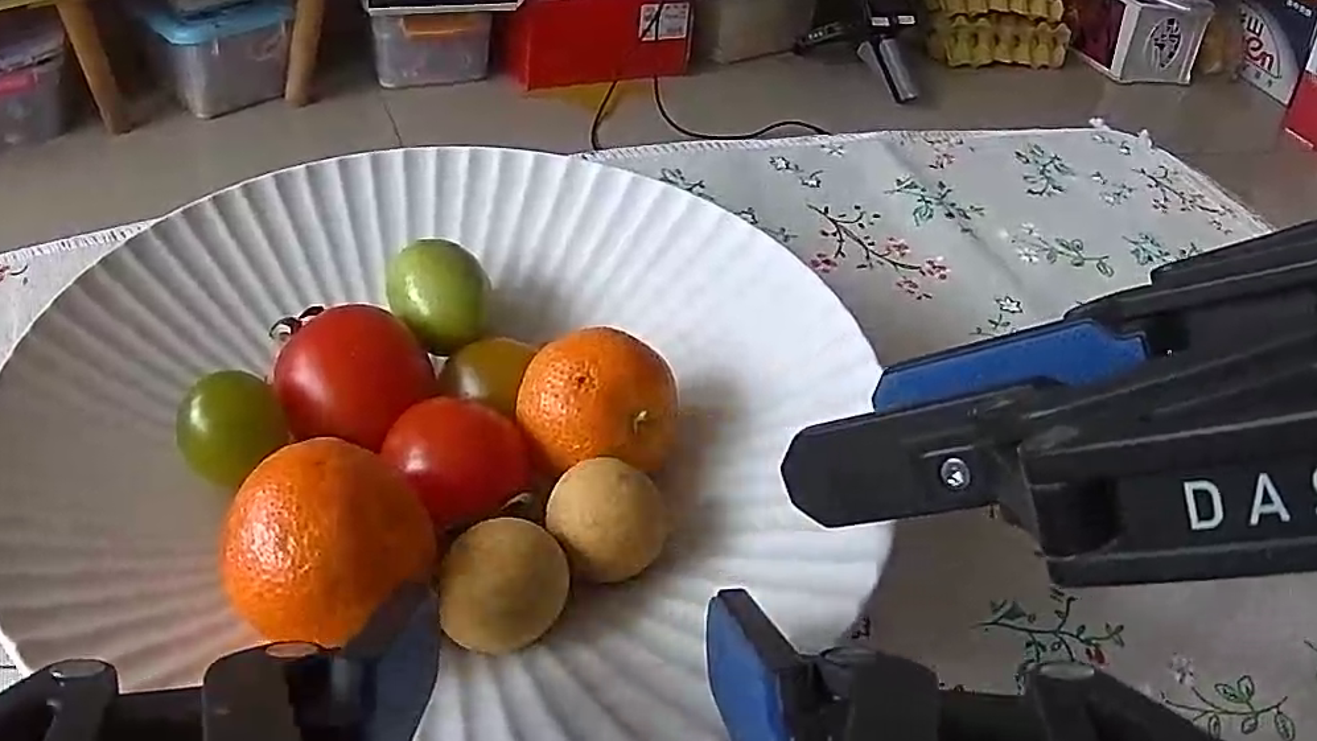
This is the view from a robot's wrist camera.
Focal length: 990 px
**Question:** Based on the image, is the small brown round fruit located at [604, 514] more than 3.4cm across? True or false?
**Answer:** false

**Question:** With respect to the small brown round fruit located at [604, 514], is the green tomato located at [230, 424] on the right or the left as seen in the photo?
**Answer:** left

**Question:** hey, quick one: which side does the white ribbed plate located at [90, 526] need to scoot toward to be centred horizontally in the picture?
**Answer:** right

